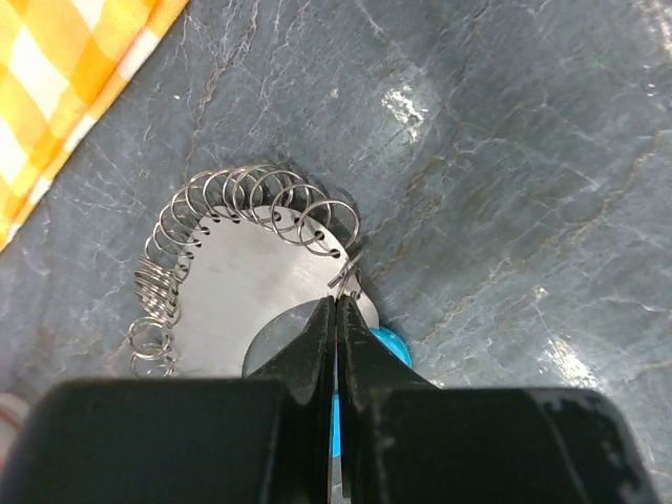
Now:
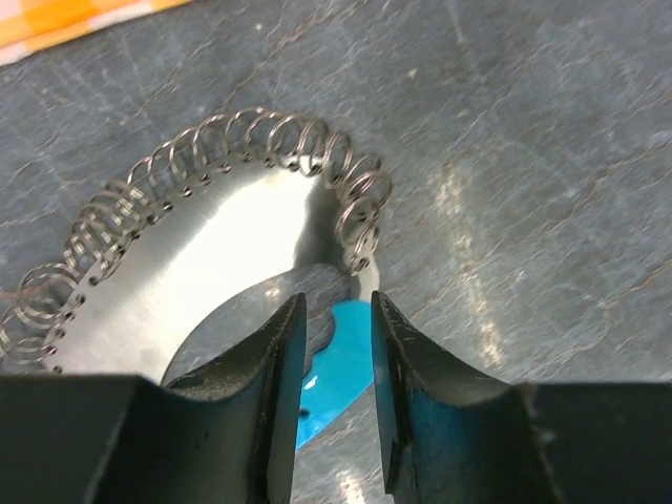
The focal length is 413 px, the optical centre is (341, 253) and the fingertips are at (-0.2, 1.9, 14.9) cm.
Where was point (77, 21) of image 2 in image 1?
[57, 150]
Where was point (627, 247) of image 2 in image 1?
out of view
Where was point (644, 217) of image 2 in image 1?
out of view
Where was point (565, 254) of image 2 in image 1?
[603, 262]
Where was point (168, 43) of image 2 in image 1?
[124, 137]
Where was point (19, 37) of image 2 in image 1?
[36, 177]
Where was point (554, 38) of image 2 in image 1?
out of view
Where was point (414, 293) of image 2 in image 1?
[418, 319]
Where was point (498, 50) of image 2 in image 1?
[432, 24]
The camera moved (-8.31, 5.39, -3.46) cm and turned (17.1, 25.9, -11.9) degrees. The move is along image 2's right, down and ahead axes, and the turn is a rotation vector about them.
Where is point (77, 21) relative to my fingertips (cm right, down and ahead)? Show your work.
Match in image 1: (57, 150)
Lens distortion: small
Without the rotation = (57, 150) rotated by (-17.1, -25.9, 11.9) degrees = (-297, 143)
Disparity in x = -297 - 77 = -374 px
Pixels from centre = -297 - 341 = -638 px
Depth = (focal length * move right - pixels from centre * move ahead) / disparity = (413 * (-8.31) - (-638) * (-3.46)) / (-374) = (-3432.03 - 2207.48) / (-374) = -5639.51 / (-374) = 15.1 cm
Right of the camera ~ -9.8 cm
Down from the camera ~ -8.6 cm
Offset = (right, down, depth) - fingertips = (-9.8, -8.6, 15.1) - (-0.2, 1.9, 14.9) = (-9.6, -10.5, 0.2) cm
Would closing now pinch that exact spot? no
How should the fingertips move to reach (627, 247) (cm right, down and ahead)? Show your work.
Match in image 1: out of view, so can't triangulate
Depth ~ 17.6 cm
Right of the camera = (x - centre x) * depth / focal length = (627 - 341) * 17.6 / 413 = 12.2 cm
Down from the camera = (y - centre y) * depth / focal length = (247 - 253) * 17.6 / 413 = -0.3 cm
Offset = (right, down, depth) - fingertips = (12.2, -0.3, 17.6) - (-0.2, 1.9, 14.9) = (12.4, -2.2, 2.7) cm
Would closing now pinch that exact spot? no
